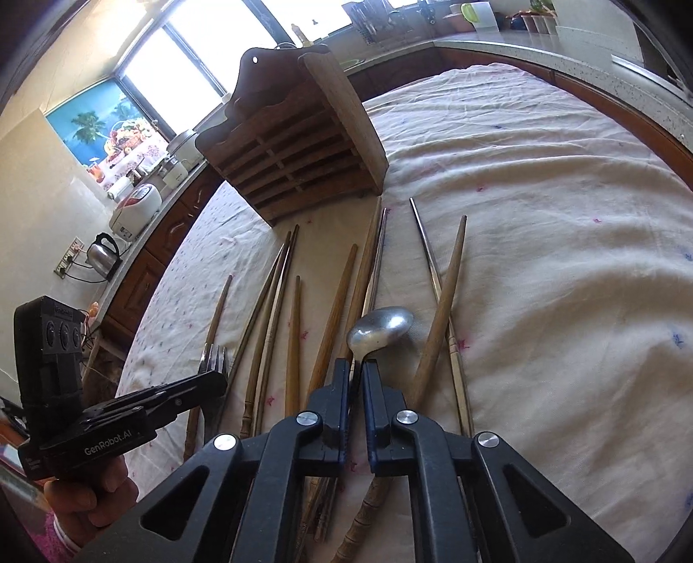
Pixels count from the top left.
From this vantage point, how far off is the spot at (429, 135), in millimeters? Its depth is about 247 millimeters.
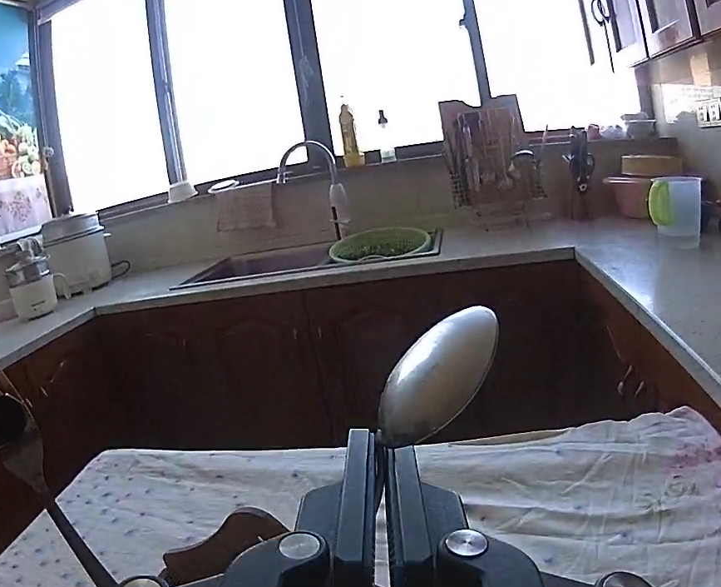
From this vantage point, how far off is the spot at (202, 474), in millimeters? Its depth is about 564 millimeters.
